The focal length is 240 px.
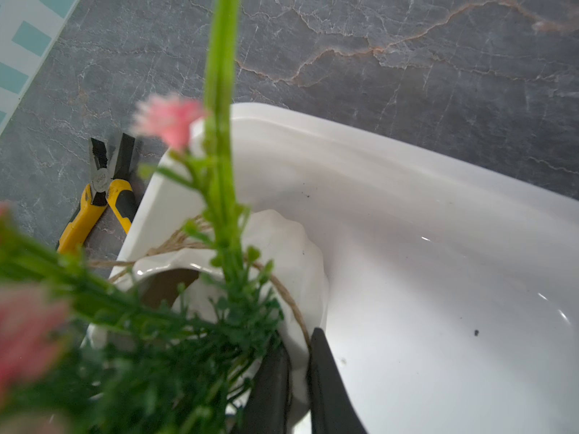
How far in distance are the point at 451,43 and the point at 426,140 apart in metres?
0.064

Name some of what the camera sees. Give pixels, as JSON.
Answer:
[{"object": "twine", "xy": [185, 241]}]

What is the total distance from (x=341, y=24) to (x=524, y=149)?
14.7 centimetres

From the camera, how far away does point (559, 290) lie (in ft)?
0.387

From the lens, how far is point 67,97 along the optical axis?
0.896ft

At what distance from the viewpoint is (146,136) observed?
228 millimetres

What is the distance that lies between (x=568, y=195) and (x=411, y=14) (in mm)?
145

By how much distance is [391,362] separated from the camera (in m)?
0.144

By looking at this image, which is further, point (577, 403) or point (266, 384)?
point (577, 403)

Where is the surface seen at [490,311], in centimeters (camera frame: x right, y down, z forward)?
(11.0, 4.8, 12.9)

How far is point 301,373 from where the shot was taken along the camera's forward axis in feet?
0.270

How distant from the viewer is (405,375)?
14.1cm

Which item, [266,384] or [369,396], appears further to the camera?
[369,396]

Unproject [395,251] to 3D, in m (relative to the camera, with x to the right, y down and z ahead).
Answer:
(0.065, 0.020, 0.147)

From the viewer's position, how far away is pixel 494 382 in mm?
126

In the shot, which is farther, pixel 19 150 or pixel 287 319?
pixel 19 150

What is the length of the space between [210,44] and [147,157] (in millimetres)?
110

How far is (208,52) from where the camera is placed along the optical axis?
212mm
